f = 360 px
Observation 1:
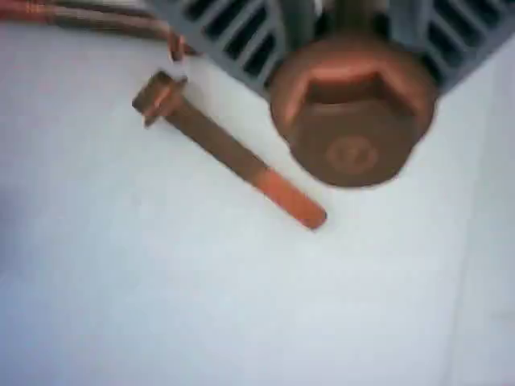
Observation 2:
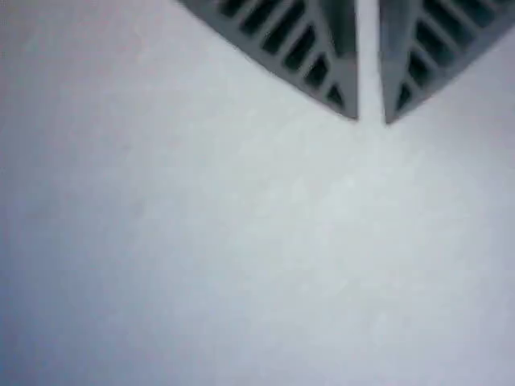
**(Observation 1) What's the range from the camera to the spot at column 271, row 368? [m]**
0.238 metres

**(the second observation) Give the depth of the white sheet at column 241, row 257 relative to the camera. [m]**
0.176 metres

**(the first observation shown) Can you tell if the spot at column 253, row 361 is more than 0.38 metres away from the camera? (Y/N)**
N

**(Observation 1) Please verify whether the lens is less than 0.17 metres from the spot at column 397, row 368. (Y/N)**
N

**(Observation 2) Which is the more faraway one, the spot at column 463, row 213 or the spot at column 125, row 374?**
The spot at column 463, row 213

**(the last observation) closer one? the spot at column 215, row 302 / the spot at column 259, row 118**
The spot at column 215, row 302

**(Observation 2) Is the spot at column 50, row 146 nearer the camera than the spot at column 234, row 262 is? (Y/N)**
N

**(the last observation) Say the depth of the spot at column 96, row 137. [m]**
0.206 metres

